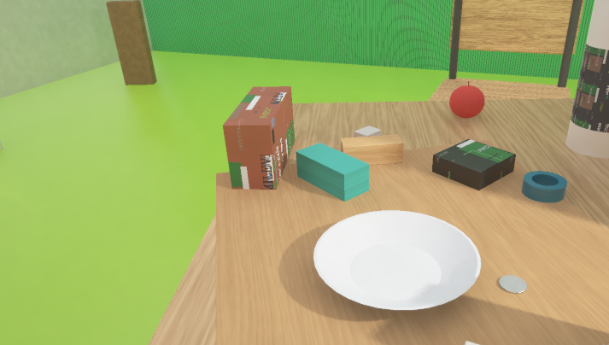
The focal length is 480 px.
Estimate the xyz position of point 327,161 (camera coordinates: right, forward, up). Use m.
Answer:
(0.031, 0.638, 0.014)

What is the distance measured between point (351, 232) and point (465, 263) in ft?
0.413

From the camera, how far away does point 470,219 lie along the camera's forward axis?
0.563 metres

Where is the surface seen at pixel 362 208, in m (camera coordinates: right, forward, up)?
(0.073, 0.600, -0.046)

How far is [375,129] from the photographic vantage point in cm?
78.7

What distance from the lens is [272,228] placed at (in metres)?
0.573

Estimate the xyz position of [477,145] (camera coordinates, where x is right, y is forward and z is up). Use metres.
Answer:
(0.250, 0.684, 0.039)

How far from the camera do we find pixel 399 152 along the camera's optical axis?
27.67 inches

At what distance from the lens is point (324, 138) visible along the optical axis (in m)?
0.814

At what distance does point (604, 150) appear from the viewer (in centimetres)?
68.0

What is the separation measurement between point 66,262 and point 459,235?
1.570m

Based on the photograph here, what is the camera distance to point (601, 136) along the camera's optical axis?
67.4cm

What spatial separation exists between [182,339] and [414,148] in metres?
0.474

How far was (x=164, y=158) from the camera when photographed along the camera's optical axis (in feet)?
8.030

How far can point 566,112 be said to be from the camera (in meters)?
0.859

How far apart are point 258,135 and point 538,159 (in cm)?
41.2

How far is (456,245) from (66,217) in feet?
6.106
